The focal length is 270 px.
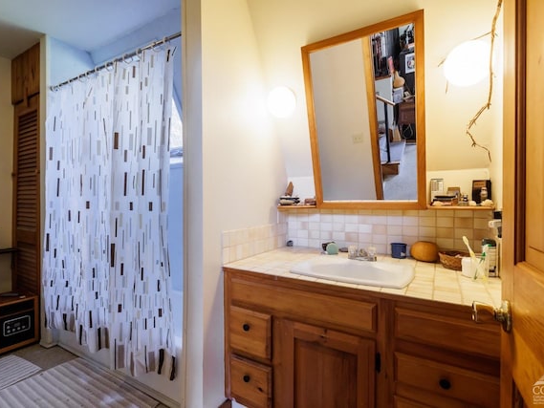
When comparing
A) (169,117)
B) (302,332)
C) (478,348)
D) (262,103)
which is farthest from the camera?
(262,103)

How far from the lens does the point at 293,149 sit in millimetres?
1921

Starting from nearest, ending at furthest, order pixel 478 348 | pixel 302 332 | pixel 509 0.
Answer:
1. pixel 509 0
2. pixel 478 348
3. pixel 302 332

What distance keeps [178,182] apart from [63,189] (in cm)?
81

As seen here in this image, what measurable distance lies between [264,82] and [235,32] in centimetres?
34

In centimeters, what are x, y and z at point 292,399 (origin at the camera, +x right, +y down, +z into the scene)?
(9, 89, 125)

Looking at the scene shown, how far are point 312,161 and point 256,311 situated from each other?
1.01 meters

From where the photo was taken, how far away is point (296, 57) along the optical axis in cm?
165

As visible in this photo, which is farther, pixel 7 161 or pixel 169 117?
pixel 7 161

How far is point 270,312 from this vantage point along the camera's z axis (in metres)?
1.31

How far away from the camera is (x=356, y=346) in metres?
1.11

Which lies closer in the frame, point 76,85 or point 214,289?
point 214,289

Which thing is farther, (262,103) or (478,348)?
(262,103)

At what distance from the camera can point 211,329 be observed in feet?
4.57

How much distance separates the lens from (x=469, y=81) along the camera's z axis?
1.28 meters

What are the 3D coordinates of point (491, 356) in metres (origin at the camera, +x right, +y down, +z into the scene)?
(0.70, 0.49, 0.90)

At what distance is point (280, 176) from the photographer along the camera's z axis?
1964 mm

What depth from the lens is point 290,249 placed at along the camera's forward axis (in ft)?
6.17

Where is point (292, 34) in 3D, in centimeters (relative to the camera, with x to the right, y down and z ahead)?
(11, -98, 159)

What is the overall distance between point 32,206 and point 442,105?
122 inches

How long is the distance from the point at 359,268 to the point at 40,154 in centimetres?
258

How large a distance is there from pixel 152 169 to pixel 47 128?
4.08 ft

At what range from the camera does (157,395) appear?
162 centimetres
